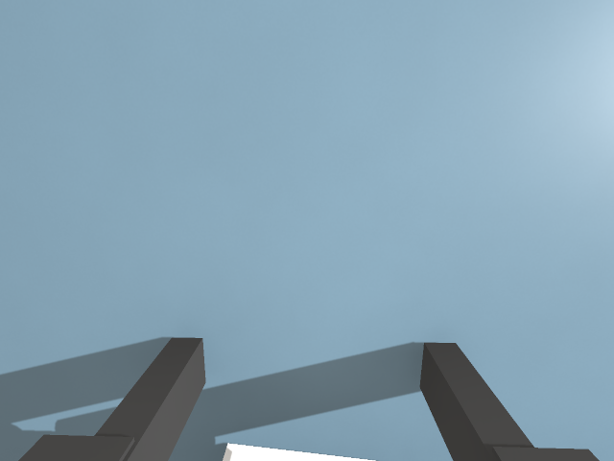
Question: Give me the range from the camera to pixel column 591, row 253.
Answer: 4.4 in

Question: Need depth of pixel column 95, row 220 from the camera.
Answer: 4.5 in

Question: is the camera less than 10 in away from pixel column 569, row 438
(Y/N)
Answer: Y

